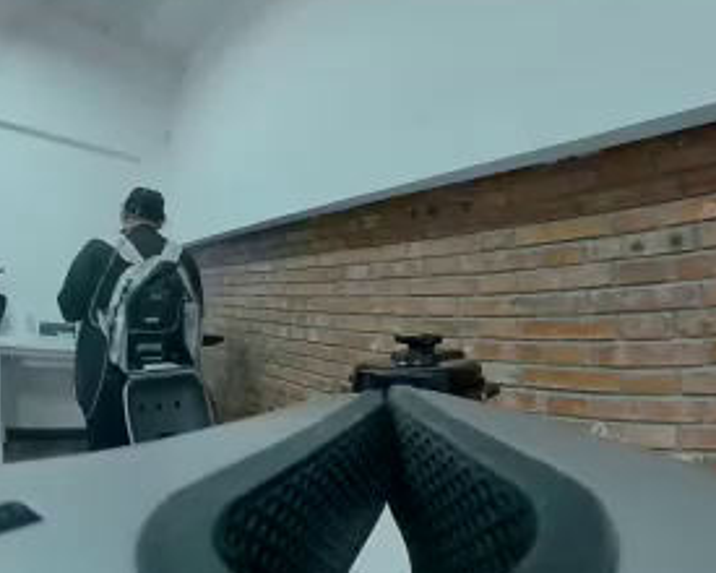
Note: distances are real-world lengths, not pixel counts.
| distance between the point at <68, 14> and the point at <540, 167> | 3.77 m. |
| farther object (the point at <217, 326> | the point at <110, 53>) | The point at <110, 53>. |
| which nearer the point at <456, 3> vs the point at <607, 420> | The point at <607, 420>. |
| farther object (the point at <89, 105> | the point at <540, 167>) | The point at <89, 105>. |
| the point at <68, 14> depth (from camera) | 2.40 m. |
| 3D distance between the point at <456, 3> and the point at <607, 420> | 1.14 m. |
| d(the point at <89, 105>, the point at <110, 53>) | 0.52 m. |
